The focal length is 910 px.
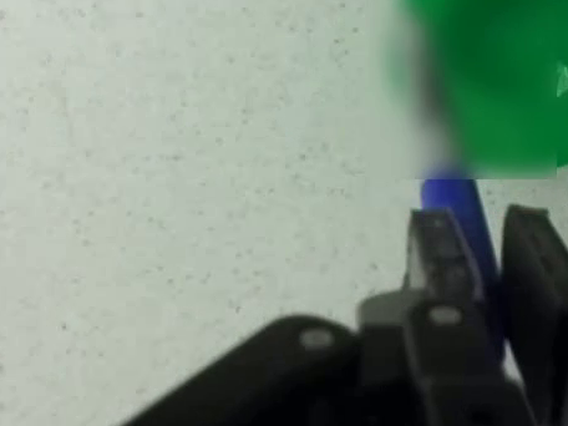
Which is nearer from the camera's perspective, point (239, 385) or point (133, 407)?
point (239, 385)

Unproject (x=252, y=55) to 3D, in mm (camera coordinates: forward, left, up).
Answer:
(363, 13, 63)

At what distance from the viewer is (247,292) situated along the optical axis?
0.39 metres

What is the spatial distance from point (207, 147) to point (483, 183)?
0.373ft

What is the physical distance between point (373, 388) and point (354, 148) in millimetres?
252

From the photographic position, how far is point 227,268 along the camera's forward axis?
39.1 centimetres

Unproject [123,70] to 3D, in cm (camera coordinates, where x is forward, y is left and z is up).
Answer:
(37.3, 6.5, 5.9)

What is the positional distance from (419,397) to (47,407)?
13.70 inches

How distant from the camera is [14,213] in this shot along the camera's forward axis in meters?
0.40

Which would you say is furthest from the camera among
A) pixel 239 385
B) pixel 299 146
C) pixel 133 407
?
pixel 133 407

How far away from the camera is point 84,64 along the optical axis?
37.4 centimetres

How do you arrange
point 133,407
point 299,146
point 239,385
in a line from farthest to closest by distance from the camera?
point 133,407 → point 299,146 → point 239,385

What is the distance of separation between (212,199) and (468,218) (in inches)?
8.57

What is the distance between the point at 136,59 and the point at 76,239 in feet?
0.28

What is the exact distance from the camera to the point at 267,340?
0.12 m

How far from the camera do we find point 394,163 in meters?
0.37

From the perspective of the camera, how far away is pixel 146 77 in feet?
1.22

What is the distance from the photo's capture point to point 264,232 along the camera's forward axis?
0.38 m

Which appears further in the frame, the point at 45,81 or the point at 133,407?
the point at 133,407

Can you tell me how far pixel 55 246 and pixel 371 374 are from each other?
0.975ft

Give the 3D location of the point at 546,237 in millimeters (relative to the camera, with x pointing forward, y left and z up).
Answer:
(156, -45, -4)

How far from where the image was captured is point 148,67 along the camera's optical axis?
1.218 feet
